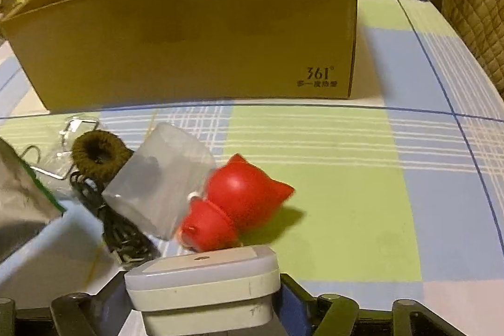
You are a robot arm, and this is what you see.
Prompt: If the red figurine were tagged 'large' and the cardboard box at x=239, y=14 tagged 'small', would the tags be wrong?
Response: Yes

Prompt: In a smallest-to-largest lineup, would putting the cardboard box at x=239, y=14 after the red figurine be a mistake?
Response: No

